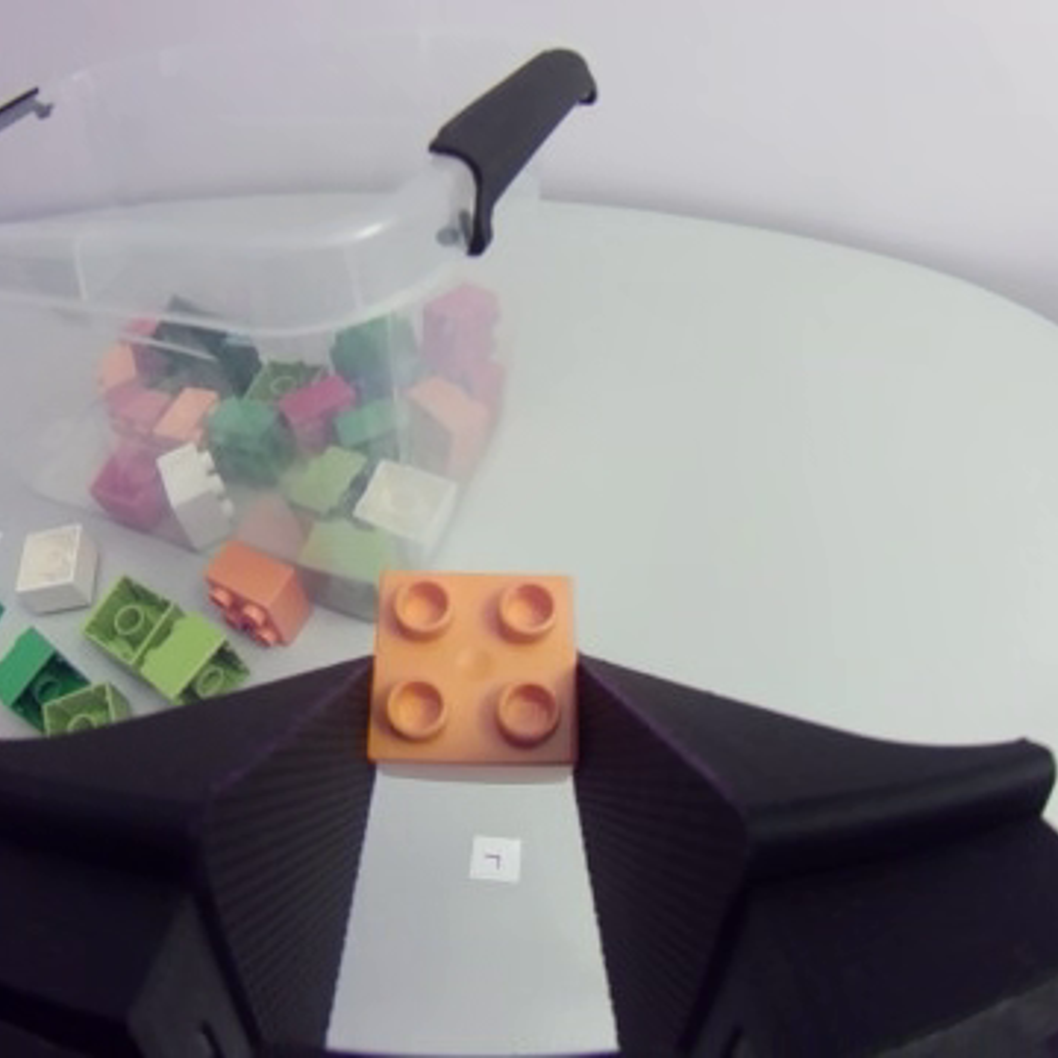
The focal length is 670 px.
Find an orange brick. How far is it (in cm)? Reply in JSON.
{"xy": [483, 668], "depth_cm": 9.5}
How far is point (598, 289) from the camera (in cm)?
40.3
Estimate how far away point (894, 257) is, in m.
0.470
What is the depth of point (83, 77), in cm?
25.9
